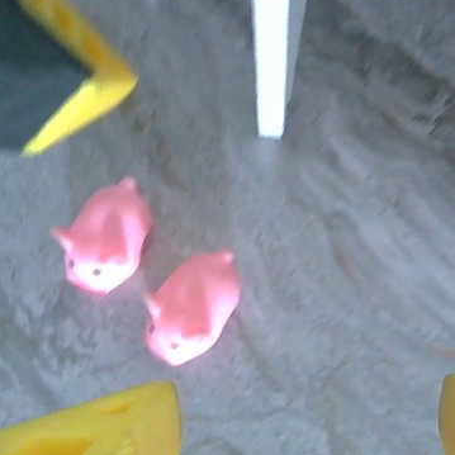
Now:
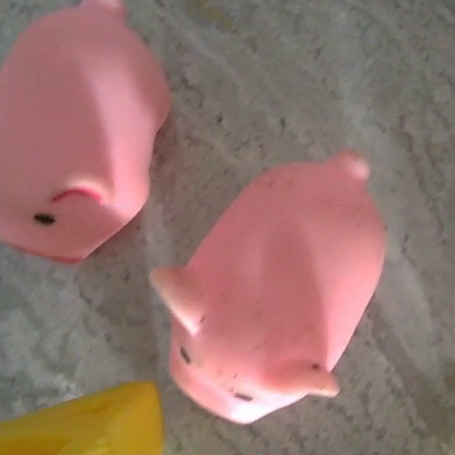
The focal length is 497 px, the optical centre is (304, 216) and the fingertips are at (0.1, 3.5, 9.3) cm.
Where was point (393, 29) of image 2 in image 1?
[258, 193]
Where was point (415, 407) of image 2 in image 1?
[255, 366]
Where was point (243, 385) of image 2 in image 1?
[175, 340]
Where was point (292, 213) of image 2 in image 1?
[199, 273]
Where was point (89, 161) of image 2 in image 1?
[118, 247]
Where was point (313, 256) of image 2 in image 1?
[206, 290]
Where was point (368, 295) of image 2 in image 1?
[230, 308]
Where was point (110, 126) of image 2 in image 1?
[127, 234]
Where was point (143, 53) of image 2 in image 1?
[143, 204]
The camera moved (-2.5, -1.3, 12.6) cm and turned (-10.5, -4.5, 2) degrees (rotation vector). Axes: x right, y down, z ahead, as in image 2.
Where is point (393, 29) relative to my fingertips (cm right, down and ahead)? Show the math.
Same point in image 1: (258, 193)
Lens distortion: small
Without the rotation = (258, 193) rotated by (10.5, 4.5, -2) degrees = (294, 101)
Shift in x = 294 - 393 = -99 px
Pixels from centre = 294 - 304 = -10 px
Depth = (focal length × move right - pixels from centre × move ahead) / shift = (497 × (-2.5) - (-10) × 12.6) / (-99) = (-1242.5 - (-126)) / (-99) = -1116.5 / (-99) = 11.3 cm
Right of the camera = (x - centre x) × depth / focal length = (393 - 304) × 11.3 / 497 = 2.0 cm
Down from the camera = (y - centre y) × depth / focal length = (29 - 216) × 11.3 / 497 = -4.3 cm
Offset = (right, down, depth) - fingertips = (2.0, -4.3, 11.3) - (0.1, 3.5, 9.3) = (1.9, -7.8, 2.0) cm
Would the fingertips close on that exact spot? no
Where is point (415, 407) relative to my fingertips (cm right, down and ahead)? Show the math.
Same point in image 1: (255, 366)
Lens distortion: small
Without the rotation = (255, 366) rotated by (10.5, 4.5, -2) degrees = (299, 271)
Shift in y = 271 - 407 = -136 px
Pixels from centre = 271 - 216 = 55 px
Depth = (focal length × move down - pixels from centre × move ahead) / shift = (497 × (-1.3) - 55 × 12.6) / (-136) = (-646.1 - 693) / (-136) = -1339.1 / (-136) = 9.8 cm
Right of the camera = (x - centre x) × depth / focal length = (415 - 304) × 9.8 / 497 = 2.2 cm
Down from the camera = (y - centre y) × depth / focal length = (407 - 216) × 9.8 / 497 = 3.8 cm
Offset = (right, down, depth) - fingertips = (2.2, 3.8, 9.8) - (0.1, 3.5, 9.3) = (2.1, 0.3, 0.5) cm
Would the fingertips close on that exact spot? maybe
